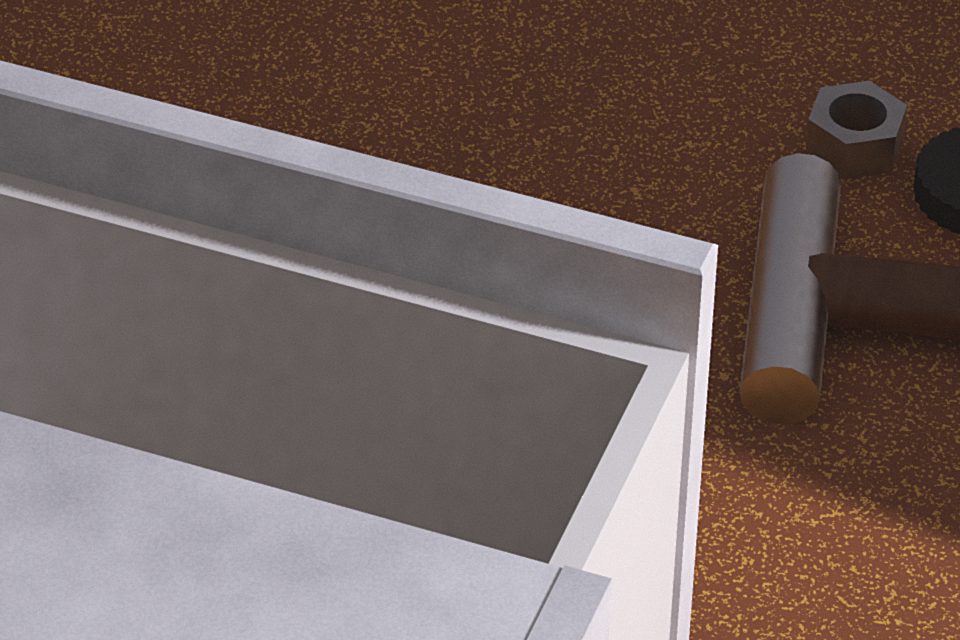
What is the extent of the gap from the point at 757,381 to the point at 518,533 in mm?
341

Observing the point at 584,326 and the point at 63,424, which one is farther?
the point at 63,424

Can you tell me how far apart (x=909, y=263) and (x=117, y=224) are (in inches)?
17.90

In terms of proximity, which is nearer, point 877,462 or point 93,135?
point 93,135

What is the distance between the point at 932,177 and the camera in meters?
1.549

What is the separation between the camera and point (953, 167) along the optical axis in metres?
1.554

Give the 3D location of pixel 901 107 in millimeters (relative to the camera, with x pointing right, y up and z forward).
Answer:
(151, 76, 1569)

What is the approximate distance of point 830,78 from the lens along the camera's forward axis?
160.7 cm

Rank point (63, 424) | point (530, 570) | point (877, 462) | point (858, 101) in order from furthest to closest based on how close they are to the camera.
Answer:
1. point (858, 101)
2. point (877, 462)
3. point (63, 424)
4. point (530, 570)

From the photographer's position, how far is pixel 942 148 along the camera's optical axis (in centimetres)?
156.1

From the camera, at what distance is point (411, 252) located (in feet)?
3.577

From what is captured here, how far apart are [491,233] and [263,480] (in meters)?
0.116

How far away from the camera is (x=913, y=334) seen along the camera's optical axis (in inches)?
59.07

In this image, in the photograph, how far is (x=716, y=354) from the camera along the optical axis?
1.497m

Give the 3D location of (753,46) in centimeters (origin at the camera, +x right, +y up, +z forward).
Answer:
(10.1, 10.1, 162.0)

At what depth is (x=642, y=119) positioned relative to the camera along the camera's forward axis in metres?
1.588

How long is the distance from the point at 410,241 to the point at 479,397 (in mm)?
45
